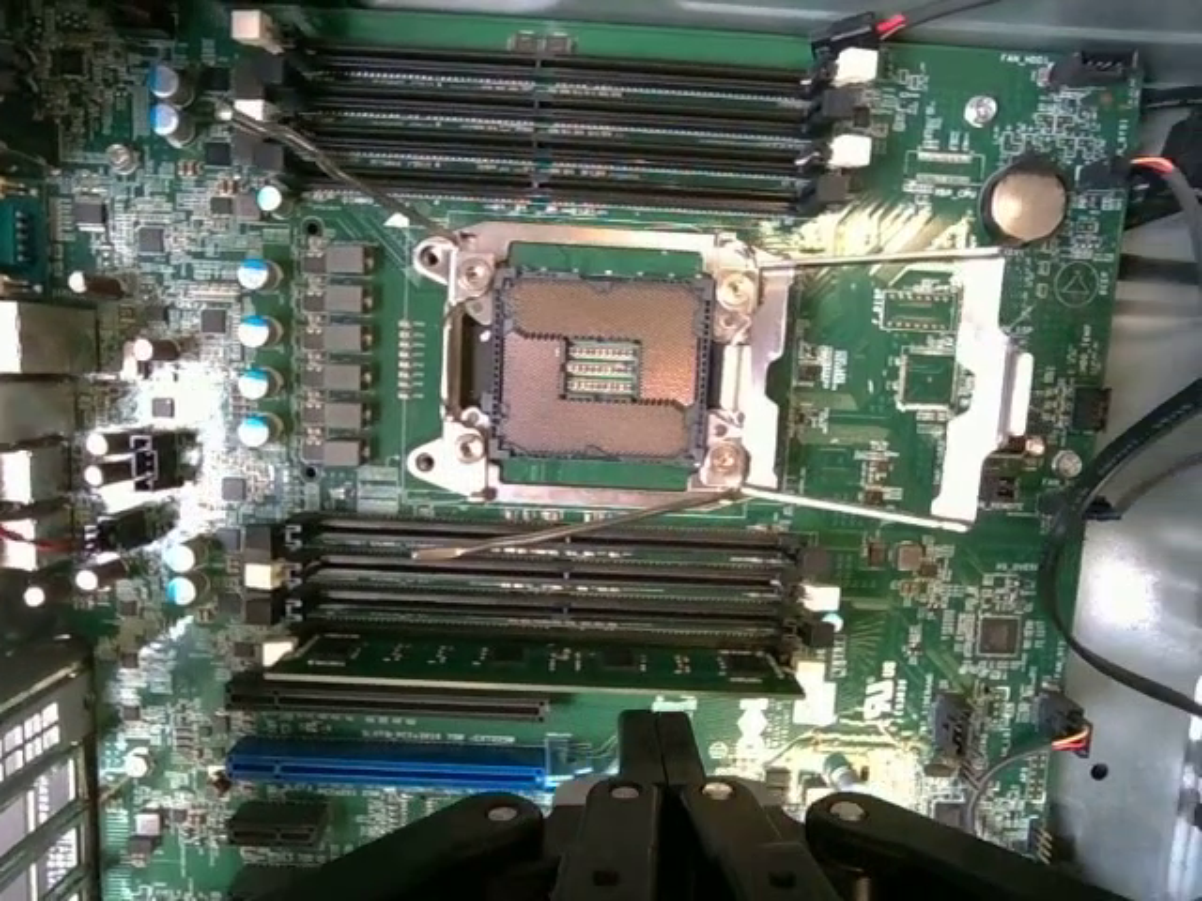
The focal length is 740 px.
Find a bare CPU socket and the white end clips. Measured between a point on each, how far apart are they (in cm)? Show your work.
Bare CPU socket: at (598, 359), depth ≈ 20.4 cm
White end clips: at (816, 597), depth ≈ 19.6 cm
Gap across the image ≈ 8.6 cm
Depth gap = 20.4 - 19.6 = 0.8 cm
Straight-line distance = sqrt(gap across the image^2 + depth gap^2) = sqrt(8.6^2 + 0.8^2) = 8.6 cm
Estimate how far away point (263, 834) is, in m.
0.210
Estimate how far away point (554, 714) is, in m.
0.217
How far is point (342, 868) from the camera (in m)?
0.084
